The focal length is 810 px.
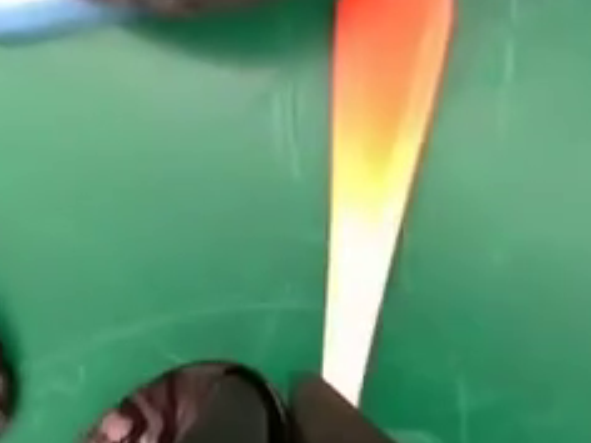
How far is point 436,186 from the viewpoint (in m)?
0.143

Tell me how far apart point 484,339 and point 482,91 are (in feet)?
0.136

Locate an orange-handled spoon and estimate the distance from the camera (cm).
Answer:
[374, 128], 14.4 cm

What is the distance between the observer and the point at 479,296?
5.63 inches

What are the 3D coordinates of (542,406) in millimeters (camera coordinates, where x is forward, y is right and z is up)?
(142, 41, -31)

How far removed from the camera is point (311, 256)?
0.474 ft

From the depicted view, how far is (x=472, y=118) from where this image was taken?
14.3 centimetres

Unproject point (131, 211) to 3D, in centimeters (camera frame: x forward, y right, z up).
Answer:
(14.6, -3.0, 0.2)

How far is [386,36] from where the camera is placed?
14.4 cm

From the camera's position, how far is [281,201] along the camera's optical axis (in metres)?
0.145

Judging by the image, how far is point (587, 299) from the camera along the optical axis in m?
0.142

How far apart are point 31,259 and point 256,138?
0.047 m

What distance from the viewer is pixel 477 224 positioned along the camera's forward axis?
0.469 ft

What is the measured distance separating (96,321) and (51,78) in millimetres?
46

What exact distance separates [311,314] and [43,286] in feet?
0.163
